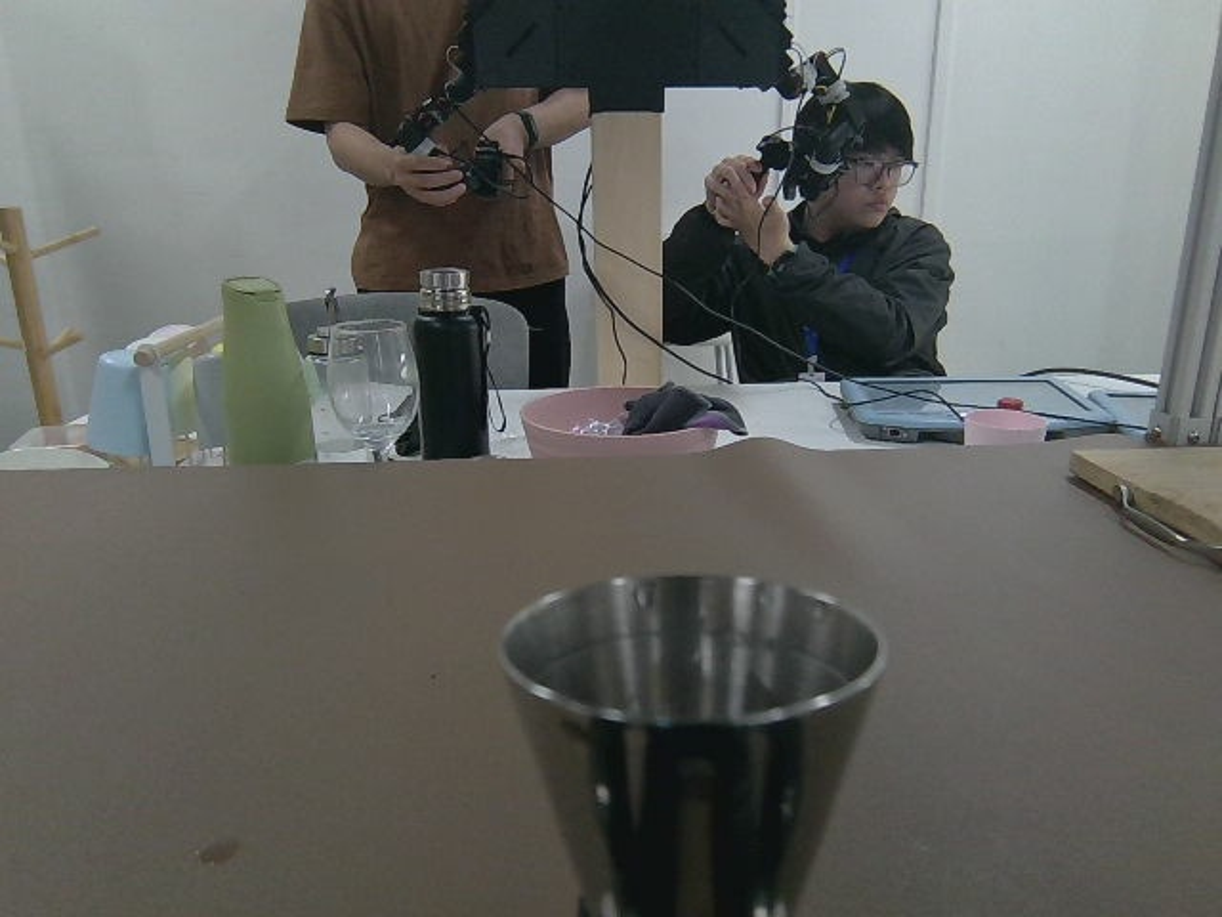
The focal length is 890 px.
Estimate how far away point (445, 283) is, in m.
0.863
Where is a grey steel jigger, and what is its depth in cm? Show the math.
Location: (684, 801)
Edge pixels: (533, 746), (850, 746)
Span in pixels = 850 - 533 = 317 px
Real span: about 6.9 cm
Depth = focal length * real span / span in pixels = 890 * 6.9 / 317 = 19.4 cm
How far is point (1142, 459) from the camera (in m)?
0.616
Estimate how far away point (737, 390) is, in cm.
135.6
